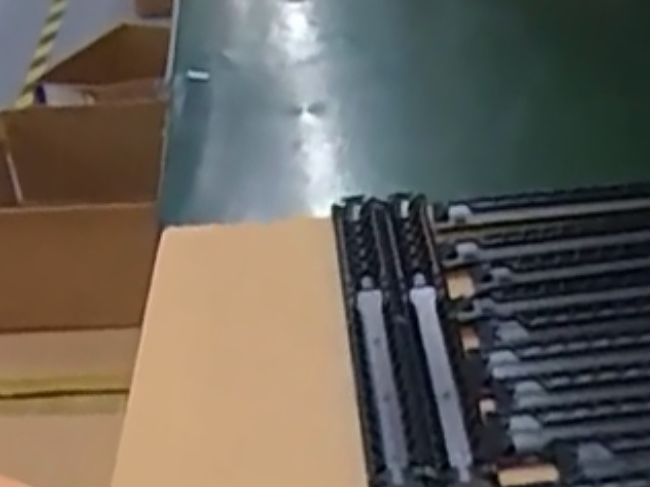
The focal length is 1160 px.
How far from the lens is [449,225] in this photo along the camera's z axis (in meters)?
0.622

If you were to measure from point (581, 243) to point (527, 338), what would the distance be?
0.085 metres

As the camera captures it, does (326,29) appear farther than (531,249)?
Yes

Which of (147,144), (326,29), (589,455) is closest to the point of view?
(589,455)

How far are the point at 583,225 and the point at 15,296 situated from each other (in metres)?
0.899

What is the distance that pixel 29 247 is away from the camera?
1.346 meters

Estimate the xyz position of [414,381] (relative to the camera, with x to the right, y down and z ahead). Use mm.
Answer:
(39, 60, 513)

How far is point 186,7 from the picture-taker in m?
1.066

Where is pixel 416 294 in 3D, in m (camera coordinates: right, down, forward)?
(0.044, 0.025, 0.571)

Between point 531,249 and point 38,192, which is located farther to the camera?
point 38,192

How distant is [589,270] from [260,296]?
7.09 inches

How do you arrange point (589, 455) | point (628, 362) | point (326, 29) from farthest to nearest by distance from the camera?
point (326, 29) → point (628, 362) → point (589, 455)

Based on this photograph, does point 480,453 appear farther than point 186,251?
No

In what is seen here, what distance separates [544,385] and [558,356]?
0.070ft

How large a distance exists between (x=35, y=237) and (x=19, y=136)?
1.046 ft

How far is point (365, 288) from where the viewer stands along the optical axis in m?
0.578

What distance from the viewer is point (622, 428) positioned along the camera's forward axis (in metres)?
0.473

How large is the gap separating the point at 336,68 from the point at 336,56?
35 millimetres

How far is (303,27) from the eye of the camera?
226.1 centimetres

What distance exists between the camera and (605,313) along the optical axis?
537mm

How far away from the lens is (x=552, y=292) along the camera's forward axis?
21.92 inches

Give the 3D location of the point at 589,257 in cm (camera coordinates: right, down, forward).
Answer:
(13.0, 0.7, 58.1)

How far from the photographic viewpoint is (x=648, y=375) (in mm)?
501
